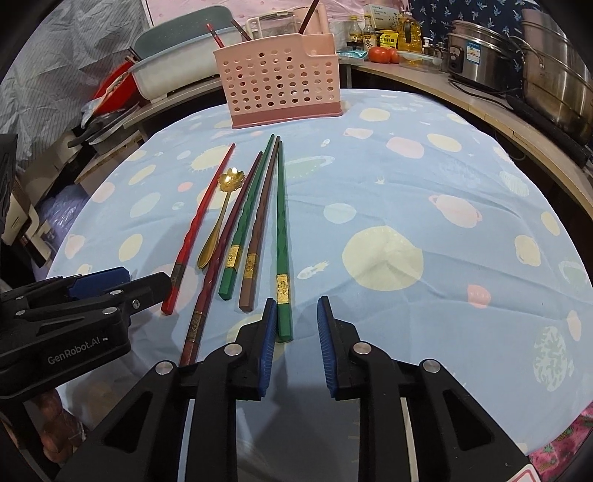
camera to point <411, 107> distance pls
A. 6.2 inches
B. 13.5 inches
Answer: B
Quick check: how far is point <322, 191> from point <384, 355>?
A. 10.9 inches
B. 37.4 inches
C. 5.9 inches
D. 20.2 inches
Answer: C
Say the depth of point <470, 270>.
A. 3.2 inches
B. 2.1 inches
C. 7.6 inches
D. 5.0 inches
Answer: D
